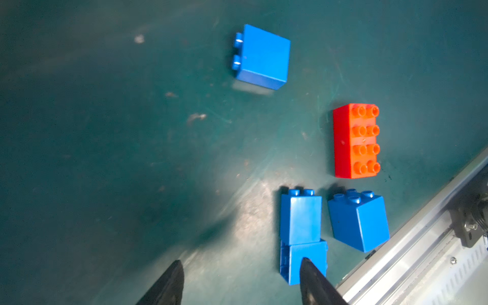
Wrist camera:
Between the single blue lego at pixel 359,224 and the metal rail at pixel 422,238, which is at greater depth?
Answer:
The farther one is the metal rail.
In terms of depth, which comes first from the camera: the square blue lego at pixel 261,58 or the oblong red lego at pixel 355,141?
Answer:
The square blue lego is closer to the camera.
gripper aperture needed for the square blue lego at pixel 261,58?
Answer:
Around 4.1 centimeters, I'd say.
